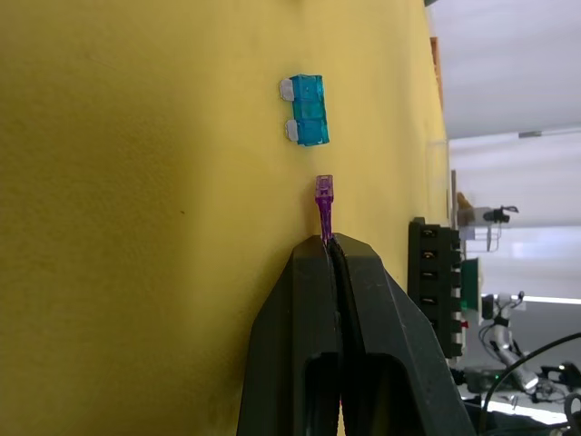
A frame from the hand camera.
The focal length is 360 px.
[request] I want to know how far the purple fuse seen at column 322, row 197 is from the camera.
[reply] 101 mm
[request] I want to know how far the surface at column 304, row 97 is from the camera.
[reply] 96 mm
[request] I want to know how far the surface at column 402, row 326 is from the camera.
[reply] 62 mm
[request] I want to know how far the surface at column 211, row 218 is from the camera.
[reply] 67 mm
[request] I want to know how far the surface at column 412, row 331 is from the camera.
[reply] 62 mm
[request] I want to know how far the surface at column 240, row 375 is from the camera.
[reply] 72 mm
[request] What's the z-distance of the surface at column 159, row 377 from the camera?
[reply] 57 mm
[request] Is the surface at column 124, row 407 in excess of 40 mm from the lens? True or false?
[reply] true
